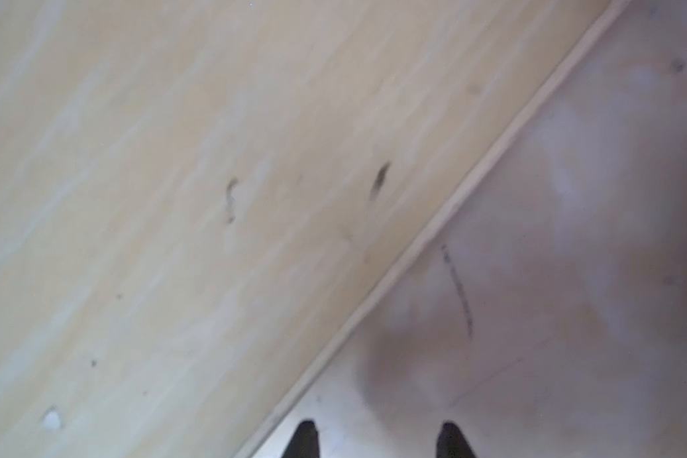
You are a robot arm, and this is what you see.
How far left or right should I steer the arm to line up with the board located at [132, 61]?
Left: 5.3 centimeters
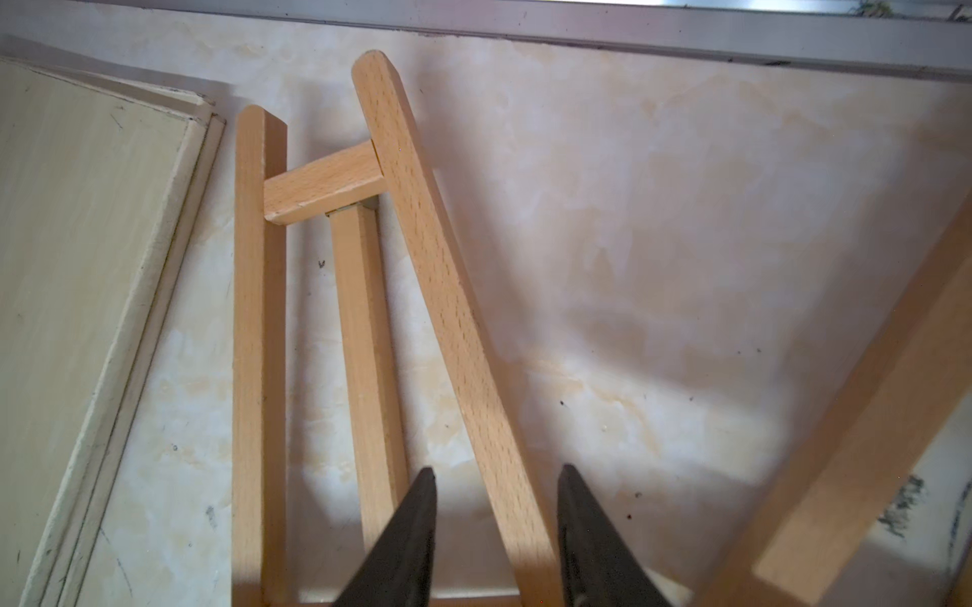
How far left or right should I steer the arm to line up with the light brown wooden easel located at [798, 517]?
Right: 9.9 centimeters
